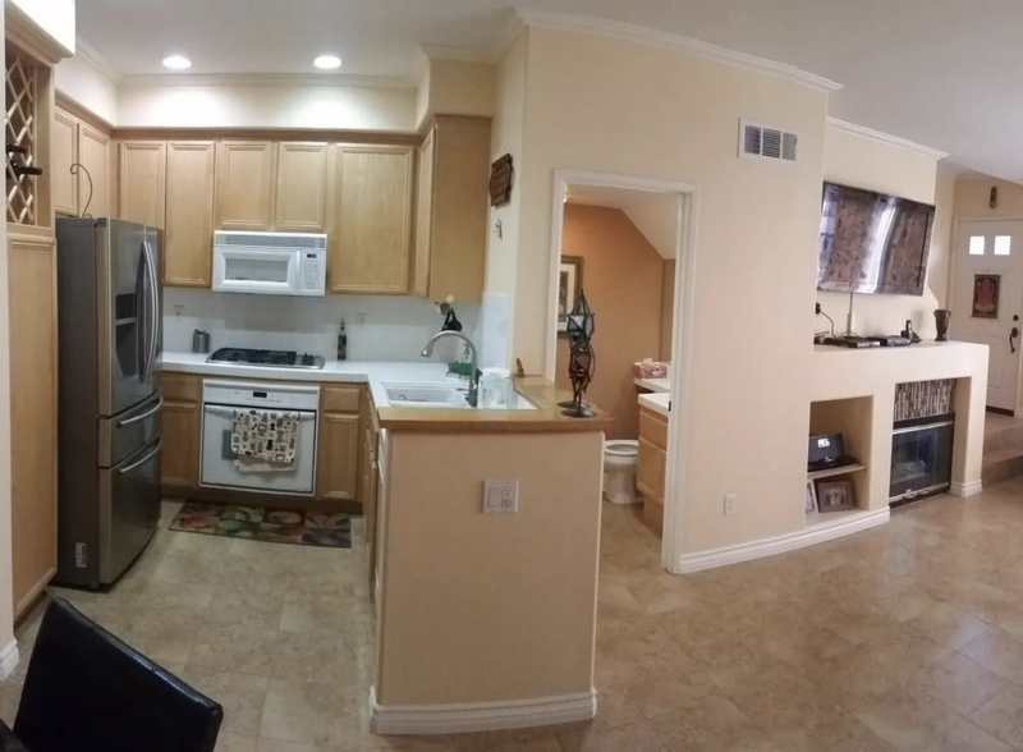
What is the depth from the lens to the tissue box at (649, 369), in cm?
587.1
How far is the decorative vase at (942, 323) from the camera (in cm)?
548.0
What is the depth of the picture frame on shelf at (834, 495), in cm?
476.6
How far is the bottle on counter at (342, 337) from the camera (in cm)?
500.4
